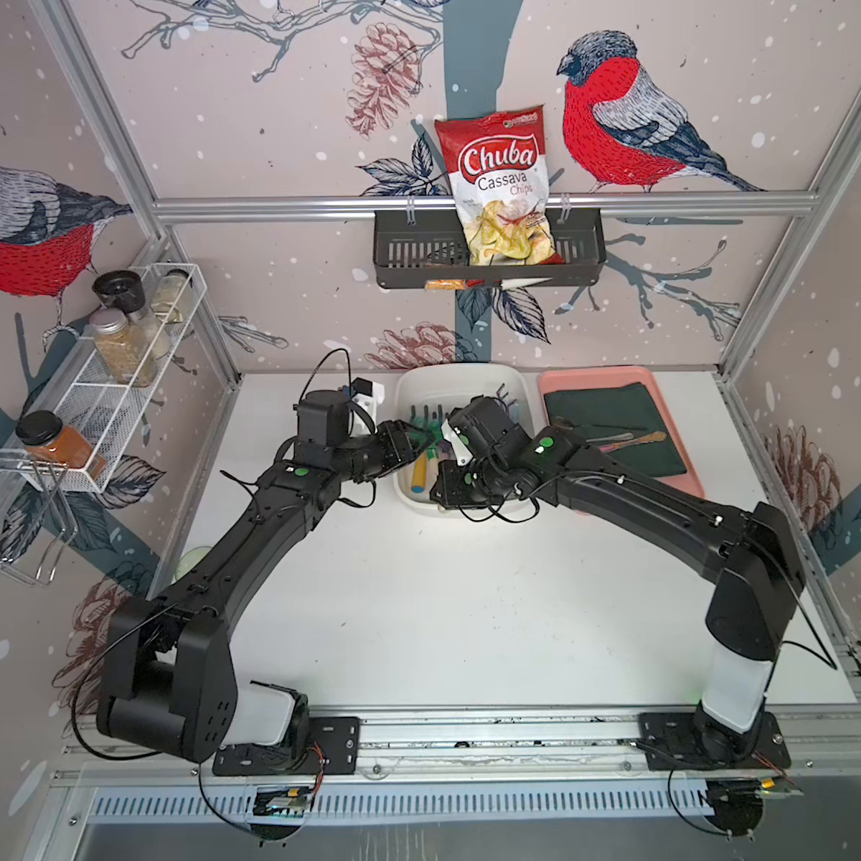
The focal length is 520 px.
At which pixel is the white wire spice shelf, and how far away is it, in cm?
(74, 435), 64.0 cm
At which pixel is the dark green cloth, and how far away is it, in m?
(615, 406), 1.158 m
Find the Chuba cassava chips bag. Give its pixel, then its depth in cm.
(497, 162), 82.9 cm
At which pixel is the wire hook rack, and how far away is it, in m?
(18, 514), 0.680 m
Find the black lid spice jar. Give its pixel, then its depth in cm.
(123, 290), 74.0 cm
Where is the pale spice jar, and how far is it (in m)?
(171, 294), 0.869 m
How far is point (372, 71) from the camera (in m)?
0.816
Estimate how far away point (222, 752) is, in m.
0.741
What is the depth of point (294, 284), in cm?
110.4
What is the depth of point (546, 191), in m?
0.878
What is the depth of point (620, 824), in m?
0.697
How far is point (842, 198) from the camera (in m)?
0.916
